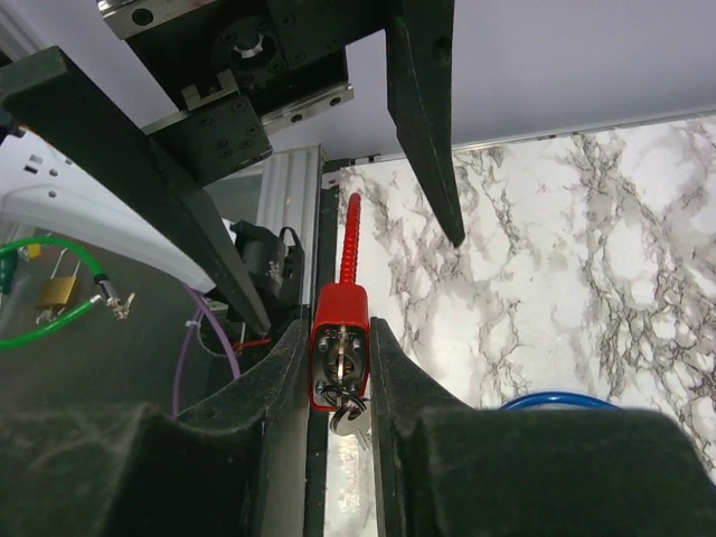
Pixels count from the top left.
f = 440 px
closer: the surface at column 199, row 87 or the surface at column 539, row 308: surface at column 199, row 87
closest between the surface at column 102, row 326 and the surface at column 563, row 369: surface at column 563, row 369
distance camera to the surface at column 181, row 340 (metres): 0.57
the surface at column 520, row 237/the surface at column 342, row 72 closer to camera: surface at column 342, row 72
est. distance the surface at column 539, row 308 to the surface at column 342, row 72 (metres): 0.39
